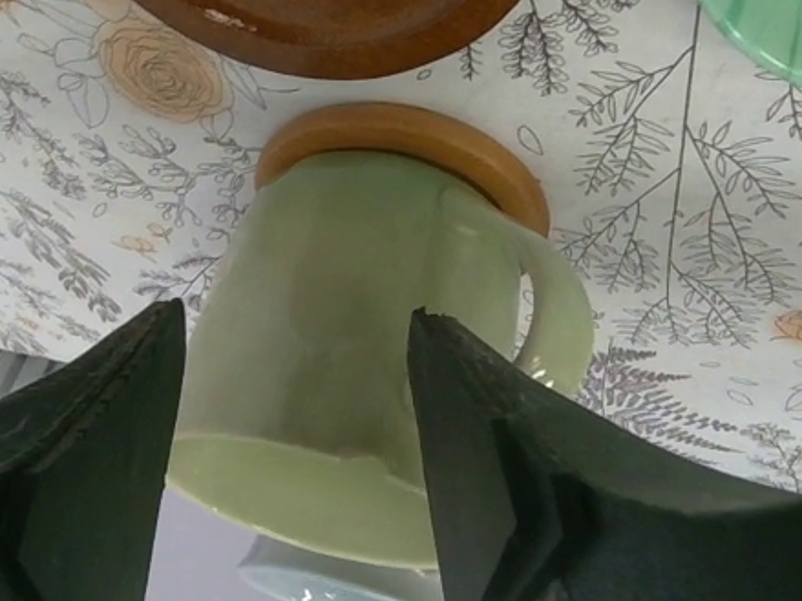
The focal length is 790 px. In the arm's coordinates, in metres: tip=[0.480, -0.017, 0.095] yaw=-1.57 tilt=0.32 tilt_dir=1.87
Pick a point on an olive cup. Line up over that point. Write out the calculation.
Olive cup: at (338, 393)
Going straight down, the gripper lands at: (391, 84)
Offset right in the image ~ 0.008 m (measured parallel to the ground, though from here the point appears left of the landing spot)
Offset up in the image ~ -0.029 m
Image right, in the arm's axes = (cos(yaw), sin(yaw)) = (cos(-1.57), sin(-1.57)) = (0.001, -1.000)
Image up, in the arm's axes = (-sin(yaw), cos(yaw)) = (1.000, 0.001)
Move = offset right * image right + offset up * image up = 0.008 * (0.001, -1.000) + (-0.029) * (1.000, 0.001) = (-0.029, -0.008) m
Target = tip + move = (0.480, -0.017) + (-0.029, -0.008) = (0.451, -0.025) m
Length of the move = sqrt((-0.029)**2 + (-0.008)**2) = 0.030 m
Lined up before moving (within 0.02 m)? 0.030 >= 0.02, so no
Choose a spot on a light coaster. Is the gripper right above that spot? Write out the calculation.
Light coaster: at (410, 141)
Going straight down, the gripper lands at: (391, 84)
Offset right in the image ~ 0.006 m
Offset up in the image ~ -0.023 m
Image right, in the arm's axes = (cos(yaw), sin(yaw)) = (cos(-1.57), sin(-1.57)) = (0.001, -1.000)
Image up, in the arm's axes = (-sin(yaw), cos(yaw)) = (1.000, 0.001)
Move = offset right * image right + offset up * image up = 0.006 * (0.001, -1.000) + (-0.023) * (1.000, 0.001) = (-0.023, -0.006) m
Target = tip + move = (0.480, -0.017) + (-0.023, -0.006) = (0.457, -0.023) m
Length of the move = sqrt((-0.023)**2 + (-0.006)**2) = 0.024 m
Lined up (within 0.02 m)? 0.024 >= 0.02, so no
